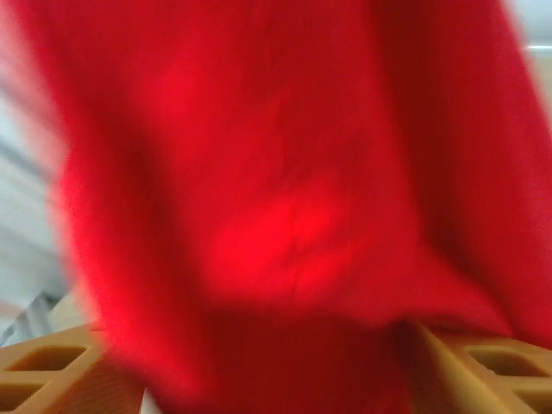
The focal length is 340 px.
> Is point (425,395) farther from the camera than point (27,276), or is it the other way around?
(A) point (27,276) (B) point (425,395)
A
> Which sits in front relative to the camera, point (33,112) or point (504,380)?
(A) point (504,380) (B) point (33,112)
A
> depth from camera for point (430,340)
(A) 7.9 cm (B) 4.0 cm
A
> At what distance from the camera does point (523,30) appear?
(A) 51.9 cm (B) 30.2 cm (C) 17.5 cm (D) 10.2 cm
A
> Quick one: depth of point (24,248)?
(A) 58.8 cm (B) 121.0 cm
A
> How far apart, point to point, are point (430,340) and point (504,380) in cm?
2.0 cm
